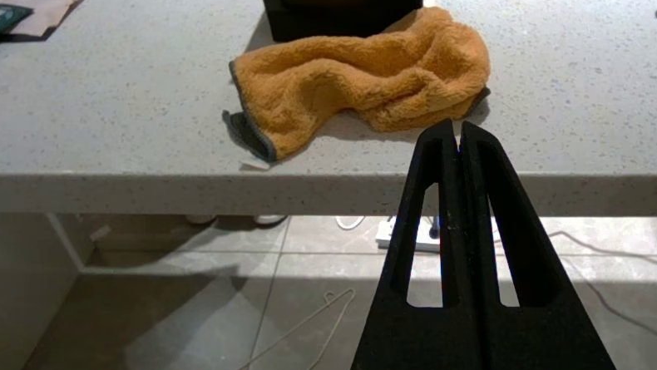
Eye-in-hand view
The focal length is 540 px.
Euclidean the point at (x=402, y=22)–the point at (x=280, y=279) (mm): 973
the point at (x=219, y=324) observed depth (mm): 1253
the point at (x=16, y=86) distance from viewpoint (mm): 465
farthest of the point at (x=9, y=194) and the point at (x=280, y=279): point at (x=280, y=279)
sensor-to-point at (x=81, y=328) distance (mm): 1304
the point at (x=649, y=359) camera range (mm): 1021
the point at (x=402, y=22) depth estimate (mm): 408
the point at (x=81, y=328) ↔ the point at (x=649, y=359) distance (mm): 1234
